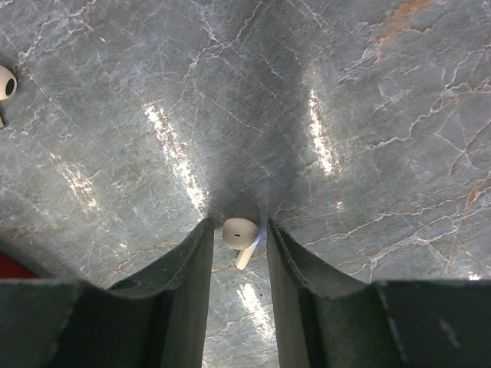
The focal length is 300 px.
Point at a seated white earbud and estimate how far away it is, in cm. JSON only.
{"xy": [241, 231], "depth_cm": 14.7}
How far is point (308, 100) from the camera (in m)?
0.125
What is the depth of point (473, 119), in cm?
12.4
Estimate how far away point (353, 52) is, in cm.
11.7
